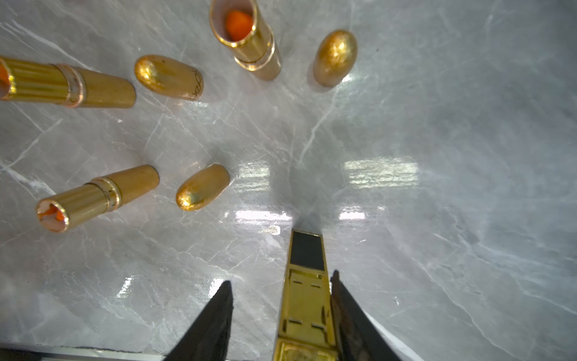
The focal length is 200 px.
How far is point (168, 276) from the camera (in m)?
0.17
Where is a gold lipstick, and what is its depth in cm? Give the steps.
Location: (69, 208)
Edge pixels: (91, 180), (104, 212)
Span in pixels = √((104 - 91)² + (212 - 180)²) = 35 px
Physical span ≈ 1.8 cm
Depth = focal length · physical span / span in pixels = 200 · 1.8 / 35 = 10.3 cm
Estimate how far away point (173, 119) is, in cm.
13.6
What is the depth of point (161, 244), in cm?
16.2
